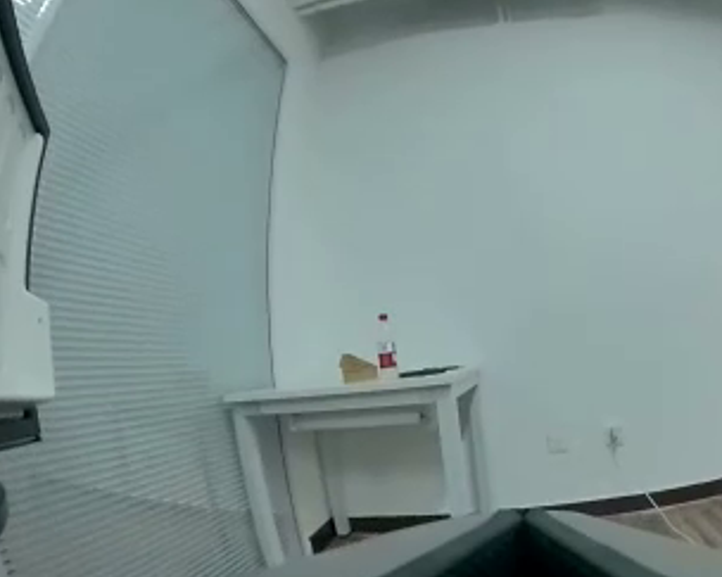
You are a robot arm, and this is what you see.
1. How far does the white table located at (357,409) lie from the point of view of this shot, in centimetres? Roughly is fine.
109 centimetres
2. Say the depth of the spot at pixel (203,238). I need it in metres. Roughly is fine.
1.35 metres
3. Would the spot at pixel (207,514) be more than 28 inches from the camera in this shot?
yes
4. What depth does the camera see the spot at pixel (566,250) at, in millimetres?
1370 millimetres
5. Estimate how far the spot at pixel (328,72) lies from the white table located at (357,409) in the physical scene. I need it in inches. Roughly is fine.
77 inches
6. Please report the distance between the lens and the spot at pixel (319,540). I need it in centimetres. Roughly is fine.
151 centimetres
